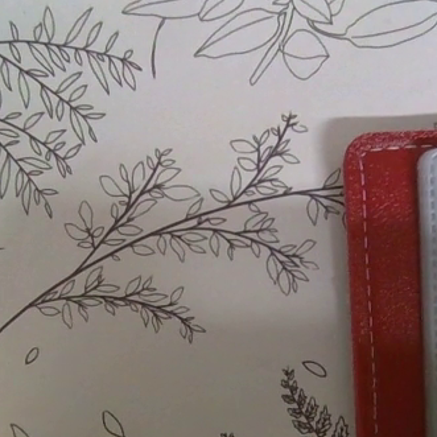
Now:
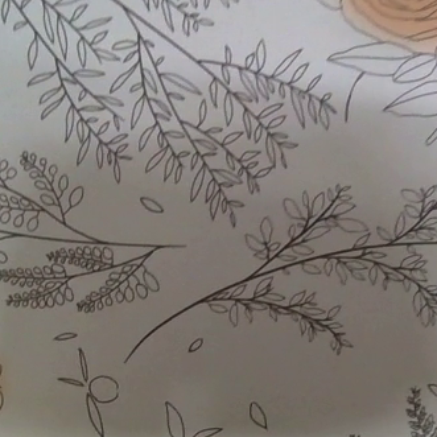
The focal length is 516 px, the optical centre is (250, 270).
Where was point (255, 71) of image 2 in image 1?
[46, 43]
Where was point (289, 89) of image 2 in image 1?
[86, 54]
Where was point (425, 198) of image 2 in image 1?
[260, 146]
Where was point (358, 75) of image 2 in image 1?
[159, 23]
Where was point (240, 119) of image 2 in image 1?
[39, 98]
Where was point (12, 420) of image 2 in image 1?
out of view
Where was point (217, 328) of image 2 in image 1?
[51, 333]
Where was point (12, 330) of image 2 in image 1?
out of view
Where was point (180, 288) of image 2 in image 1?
[5, 295]
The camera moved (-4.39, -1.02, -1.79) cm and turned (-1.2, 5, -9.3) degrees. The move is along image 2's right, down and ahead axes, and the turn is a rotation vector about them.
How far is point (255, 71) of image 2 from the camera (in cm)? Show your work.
Same point in image 1: (46, 43)
Lens distortion: small
Corrected for the turn = (46, 43) rotated by (1.2, -5, 9.3) degrees = (33, -14)
Parallax in x = 33 - 255 = -222 px
Pixels from centre = 33 - 250 = -217 px
Depth = (focal length * move right - pixels from centre * move ahead) / parallax = (516 * (-4.39) - (-217) * (-1.79)) / (-222) = (-2265.24 - 388.43) / (-222) = -2653.67 / (-222) = 12.0 cm
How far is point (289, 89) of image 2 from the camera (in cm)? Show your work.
Same point in image 1: (86, 54)
Lens distortion: small
Corrected for the turn = (86, 54) rotated by (1.2, -5, 9.3) degrees = (73, 6)
Parallax in x = 73 - 289 = -216 px
Pixels from centre = 73 - 250 = -177 px
Depth = (focal length * move right - pixels from centre * move ahead) / parallax = (516 * (-4.39) - (-177) * (-1.79)) / (-216) = (-2265.24 - 316.83) / (-216) = -2582.07 / (-216) = 12.0 cm
